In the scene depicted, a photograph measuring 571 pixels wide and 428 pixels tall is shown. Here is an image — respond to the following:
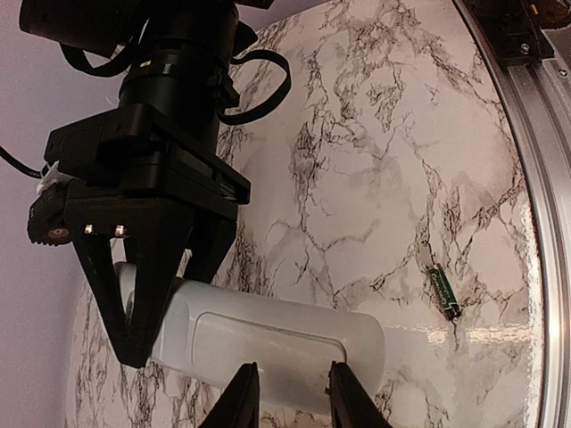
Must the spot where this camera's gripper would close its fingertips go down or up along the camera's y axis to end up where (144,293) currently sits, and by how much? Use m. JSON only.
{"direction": "up", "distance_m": 0.024}

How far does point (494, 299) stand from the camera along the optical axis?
0.175 metres

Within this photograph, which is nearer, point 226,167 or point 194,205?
point 194,205

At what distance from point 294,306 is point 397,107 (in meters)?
0.244

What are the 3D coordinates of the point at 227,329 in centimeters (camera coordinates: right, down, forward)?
(-2.5, 4.2, 11.0)

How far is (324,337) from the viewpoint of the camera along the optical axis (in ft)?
0.338

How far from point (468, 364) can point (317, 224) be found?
0.576ft

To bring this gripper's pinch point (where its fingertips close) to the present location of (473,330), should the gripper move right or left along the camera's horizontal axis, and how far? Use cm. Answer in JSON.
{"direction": "right", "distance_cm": 12.6}

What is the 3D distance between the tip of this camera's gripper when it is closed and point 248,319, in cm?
2.9

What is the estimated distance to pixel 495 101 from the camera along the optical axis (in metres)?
0.223

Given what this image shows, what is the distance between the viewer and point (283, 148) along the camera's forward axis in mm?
339

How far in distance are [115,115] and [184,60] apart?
54 mm

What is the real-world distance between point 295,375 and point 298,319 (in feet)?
0.070

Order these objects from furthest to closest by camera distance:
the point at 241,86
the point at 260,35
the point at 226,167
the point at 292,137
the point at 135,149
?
the point at 260,35 > the point at 241,86 > the point at 292,137 > the point at 226,167 > the point at 135,149

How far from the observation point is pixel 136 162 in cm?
9.7

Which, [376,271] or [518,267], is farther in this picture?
[376,271]

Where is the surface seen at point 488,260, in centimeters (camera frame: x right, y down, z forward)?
(14.4, 3.0, 18.7)

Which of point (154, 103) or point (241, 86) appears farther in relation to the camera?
point (241, 86)

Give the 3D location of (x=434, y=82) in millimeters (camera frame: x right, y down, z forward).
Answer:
(149, -143, 266)

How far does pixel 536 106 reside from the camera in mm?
198

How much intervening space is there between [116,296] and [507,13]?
43.6 cm

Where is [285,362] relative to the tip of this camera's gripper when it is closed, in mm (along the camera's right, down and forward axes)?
(-3, -1, 8)

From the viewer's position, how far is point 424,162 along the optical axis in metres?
0.243

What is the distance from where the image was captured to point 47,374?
1.391 feet

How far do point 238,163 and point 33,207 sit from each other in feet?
0.835

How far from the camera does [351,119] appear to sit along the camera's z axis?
30.3 cm

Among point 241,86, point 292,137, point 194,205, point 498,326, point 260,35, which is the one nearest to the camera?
point 194,205
